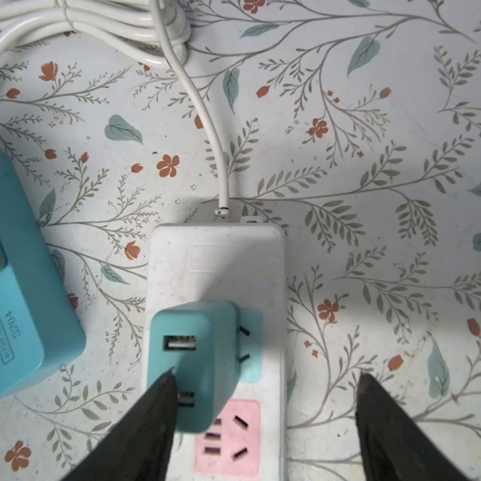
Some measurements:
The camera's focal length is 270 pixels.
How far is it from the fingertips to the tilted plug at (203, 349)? Approximately 1.0 inches.
